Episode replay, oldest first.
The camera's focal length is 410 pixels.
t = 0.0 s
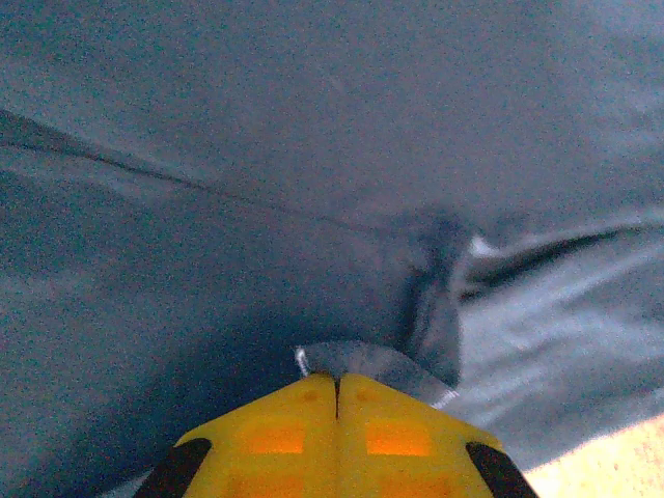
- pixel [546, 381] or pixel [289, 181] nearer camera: pixel [289, 181]
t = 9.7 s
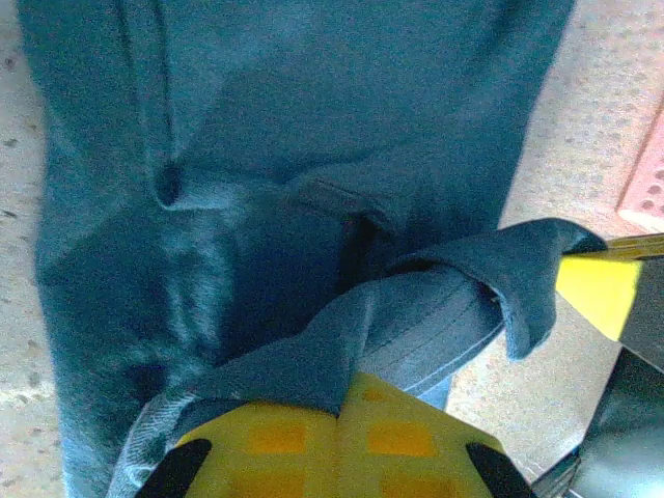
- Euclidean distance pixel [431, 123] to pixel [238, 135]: 9.7 cm
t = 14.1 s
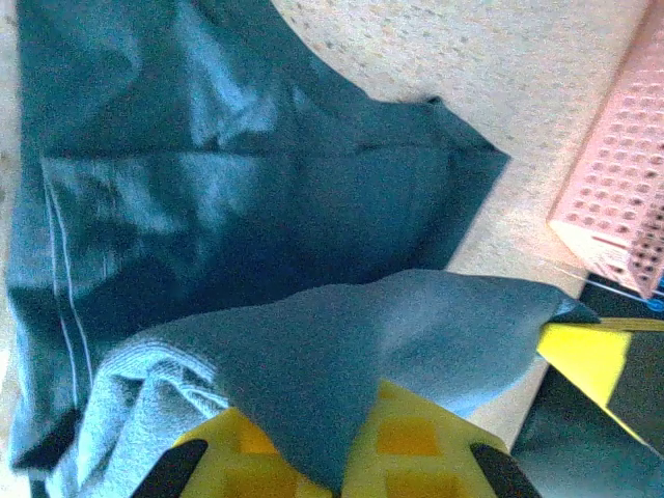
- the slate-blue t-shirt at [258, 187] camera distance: 18.9 cm
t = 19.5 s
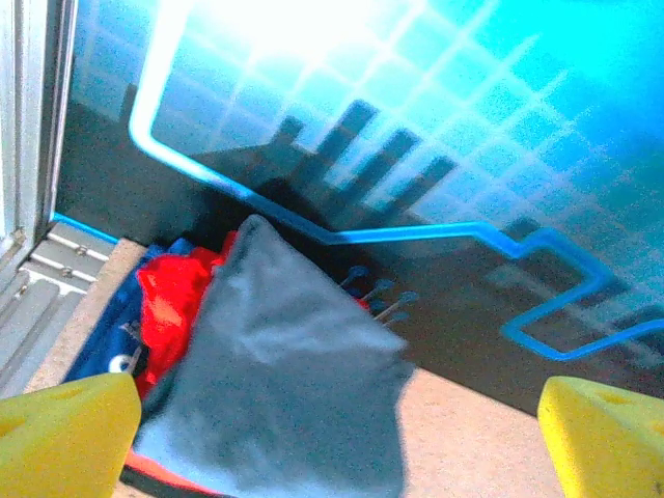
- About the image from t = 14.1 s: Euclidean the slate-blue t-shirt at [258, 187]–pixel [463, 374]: 12.0 cm
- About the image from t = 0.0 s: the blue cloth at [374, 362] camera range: 12.1 cm
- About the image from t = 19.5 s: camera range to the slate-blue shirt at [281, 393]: 30.5 cm
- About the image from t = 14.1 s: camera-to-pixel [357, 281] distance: 24.4 cm
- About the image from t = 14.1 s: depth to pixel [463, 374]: 15.8 cm
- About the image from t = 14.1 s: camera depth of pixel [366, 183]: 23.1 cm
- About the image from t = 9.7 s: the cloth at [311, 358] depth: 8.8 cm
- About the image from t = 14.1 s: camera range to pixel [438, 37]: 23.8 cm
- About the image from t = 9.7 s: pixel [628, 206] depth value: 38.3 cm
